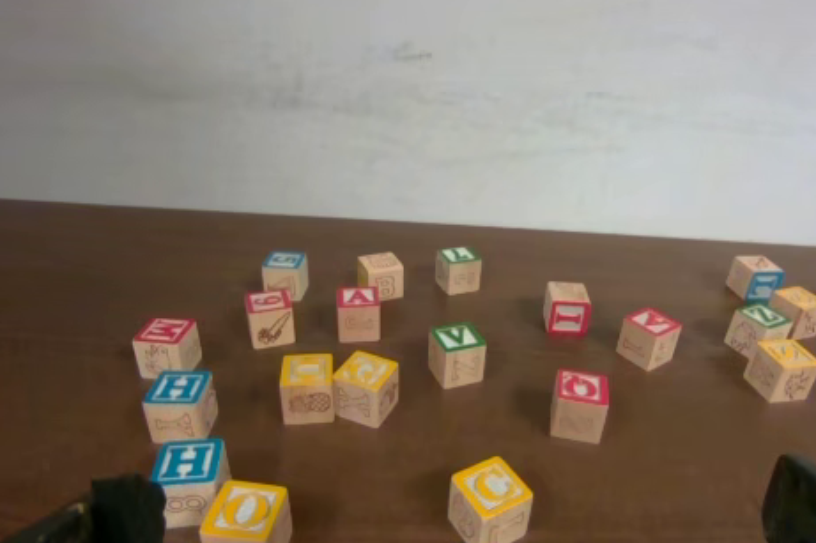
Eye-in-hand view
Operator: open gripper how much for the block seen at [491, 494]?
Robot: around 1.7 in
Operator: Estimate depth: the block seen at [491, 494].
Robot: around 10.9 in
